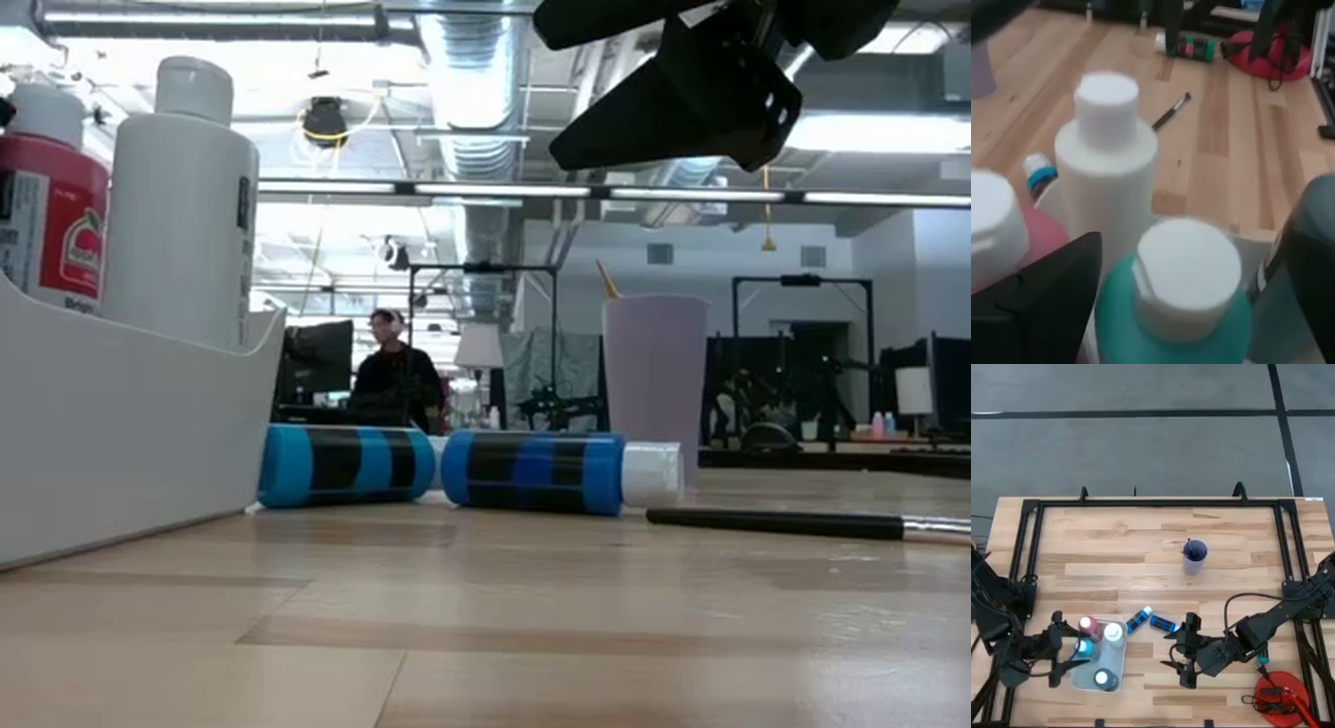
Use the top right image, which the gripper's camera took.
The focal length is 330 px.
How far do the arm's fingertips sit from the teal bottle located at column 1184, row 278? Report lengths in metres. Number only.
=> 0.032
